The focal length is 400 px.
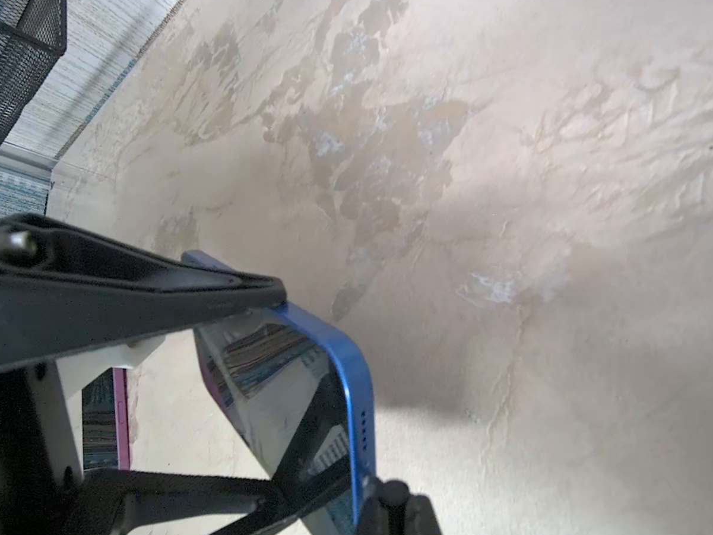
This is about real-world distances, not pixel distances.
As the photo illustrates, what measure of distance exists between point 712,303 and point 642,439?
0.146 ft

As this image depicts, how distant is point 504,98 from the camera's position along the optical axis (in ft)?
0.567

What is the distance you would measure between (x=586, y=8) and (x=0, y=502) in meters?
0.248

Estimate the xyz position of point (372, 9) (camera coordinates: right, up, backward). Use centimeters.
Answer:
(1.1, 13.9, -24.3)

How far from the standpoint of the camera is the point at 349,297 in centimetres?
20.9

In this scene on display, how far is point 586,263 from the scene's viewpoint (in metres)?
0.137

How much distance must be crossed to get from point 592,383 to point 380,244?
0.112 meters

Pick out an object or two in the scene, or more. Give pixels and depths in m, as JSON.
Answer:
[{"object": "small black earphone plug", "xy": [395, 491], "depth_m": 0.088}]

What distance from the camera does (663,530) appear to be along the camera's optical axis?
0.107 meters

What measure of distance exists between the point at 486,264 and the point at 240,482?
12.6cm

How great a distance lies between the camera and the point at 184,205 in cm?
35.4

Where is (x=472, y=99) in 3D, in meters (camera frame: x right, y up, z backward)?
(0.054, 0.071, -0.184)

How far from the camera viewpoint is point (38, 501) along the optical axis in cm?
13.6

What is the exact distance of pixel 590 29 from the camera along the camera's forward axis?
0.505 feet

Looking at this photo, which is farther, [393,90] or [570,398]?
[393,90]

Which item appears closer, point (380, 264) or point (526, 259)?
point (526, 259)

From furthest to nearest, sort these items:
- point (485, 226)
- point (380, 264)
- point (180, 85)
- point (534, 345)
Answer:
1. point (180, 85)
2. point (380, 264)
3. point (485, 226)
4. point (534, 345)

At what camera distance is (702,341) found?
0.111 meters
